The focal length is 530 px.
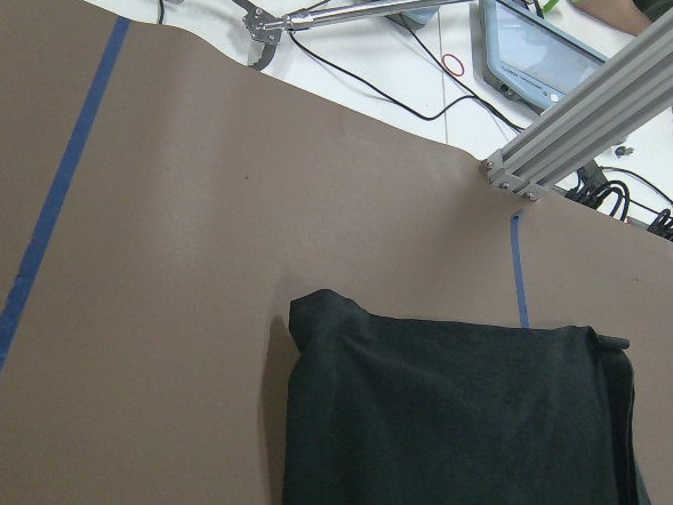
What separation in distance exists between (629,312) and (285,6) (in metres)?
0.559

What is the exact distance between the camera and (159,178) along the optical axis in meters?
0.385

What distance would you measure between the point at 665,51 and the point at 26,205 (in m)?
0.464

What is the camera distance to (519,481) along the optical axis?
408 mm

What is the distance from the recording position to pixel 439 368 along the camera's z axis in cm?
42.2

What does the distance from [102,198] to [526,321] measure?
1.235ft

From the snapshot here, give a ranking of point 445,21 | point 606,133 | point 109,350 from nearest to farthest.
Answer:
point 109,350, point 606,133, point 445,21

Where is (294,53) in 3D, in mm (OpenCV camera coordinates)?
(-53, -250, 668)

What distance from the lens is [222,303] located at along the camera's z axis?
36.6cm

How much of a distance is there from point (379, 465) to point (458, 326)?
0.144 meters

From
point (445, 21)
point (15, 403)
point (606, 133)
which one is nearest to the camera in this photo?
point (15, 403)

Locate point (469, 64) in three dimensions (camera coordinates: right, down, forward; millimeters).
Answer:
(209, -297, 839)

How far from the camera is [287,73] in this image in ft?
2.123

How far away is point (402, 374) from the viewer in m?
0.399

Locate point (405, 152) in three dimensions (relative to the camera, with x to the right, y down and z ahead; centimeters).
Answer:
(6.7, -9.7, 51.7)

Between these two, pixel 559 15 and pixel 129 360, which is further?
pixel 559 15

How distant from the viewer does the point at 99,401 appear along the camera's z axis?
1.002ft

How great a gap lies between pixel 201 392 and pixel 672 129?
1124mm

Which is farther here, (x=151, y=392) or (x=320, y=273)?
(x=320, y=273)

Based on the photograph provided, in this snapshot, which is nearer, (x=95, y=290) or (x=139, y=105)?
(x=95, y=290)

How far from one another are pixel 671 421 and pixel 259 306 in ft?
1.440

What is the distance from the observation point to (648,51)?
40.6 centimetres

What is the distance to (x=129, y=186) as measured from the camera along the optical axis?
1.218 feet
